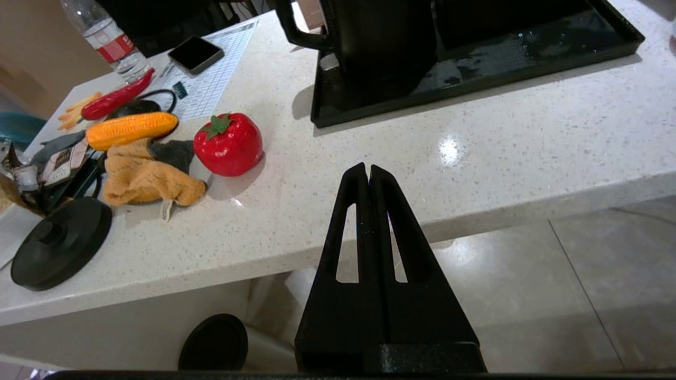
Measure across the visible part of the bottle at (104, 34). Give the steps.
Actual size ≈ 6.5 cm
Endpoints: (92, 46), (116, 24)
Size in the image = √((116 − 92)² + (46 − 24)²) = 33 px
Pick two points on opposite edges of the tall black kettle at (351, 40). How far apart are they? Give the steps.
Actual size ≈ 19.4 cm
Endpoints: (289, 40), (435, 40)
Size in the image = 435 − 289 = 146 px
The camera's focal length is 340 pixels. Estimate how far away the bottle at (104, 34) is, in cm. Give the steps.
Distance from the camera = focal length × actual size / size in the image = 340 × 6.5 / 33 = 67.0 cm
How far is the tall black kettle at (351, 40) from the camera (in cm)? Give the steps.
Distance from the camera = focal length × actual size / size in the image = 340 × 19.4 / 146 = 45.2 cm
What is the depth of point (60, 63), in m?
1.823
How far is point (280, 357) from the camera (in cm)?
107.4
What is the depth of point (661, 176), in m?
0.274
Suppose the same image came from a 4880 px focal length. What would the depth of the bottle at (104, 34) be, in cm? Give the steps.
Distance from the camera = focal length × actual size / size in the image = 4880 × 6.5 / 33 = 961.2 cm
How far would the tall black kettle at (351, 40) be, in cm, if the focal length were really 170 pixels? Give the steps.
Distance from the camera = focal length × actual size / size in the image = 170 × 19.4 / 146 = 22.6 cm
